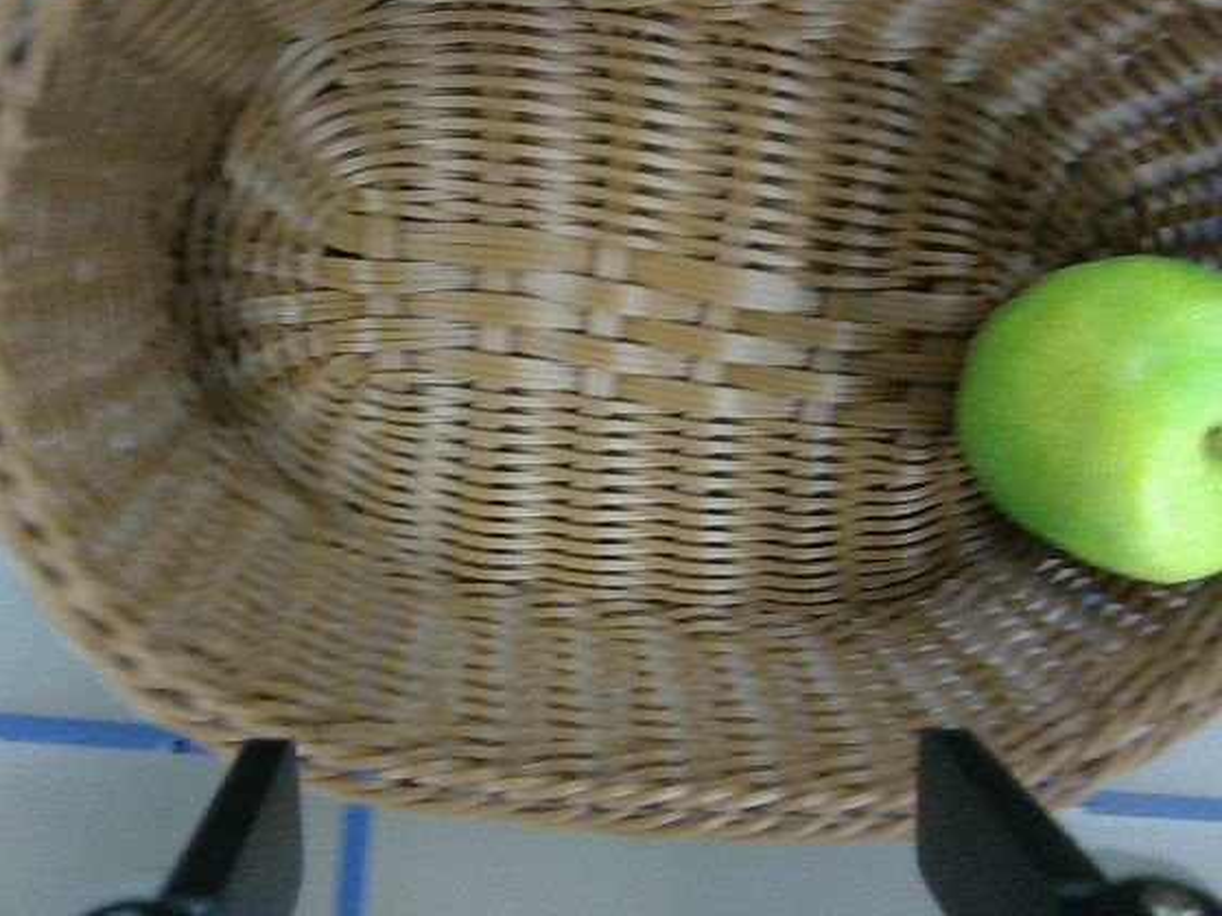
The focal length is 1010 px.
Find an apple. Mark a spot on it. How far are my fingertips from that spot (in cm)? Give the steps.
Where the fingertips would meet: pixel (603, 764), depth: about 16.0 cm
Apple: pixel (1087, 407), depth: about 24.3 cm
Forward = object depth - fingertip depth = 24.3 - 16.0 = 8.3 cm
Right of the fingertips: about 12.2 cm
Down from the fingertips: about -5.4 cm
Distance = sqrt(forward^2 + right^2 + down^2) = sqrt(8.3^2 + 12.2^2 + (-5.4)^2) = 15.7 cm
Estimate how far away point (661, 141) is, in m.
0.27
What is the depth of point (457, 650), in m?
0.28
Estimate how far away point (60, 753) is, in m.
0.31
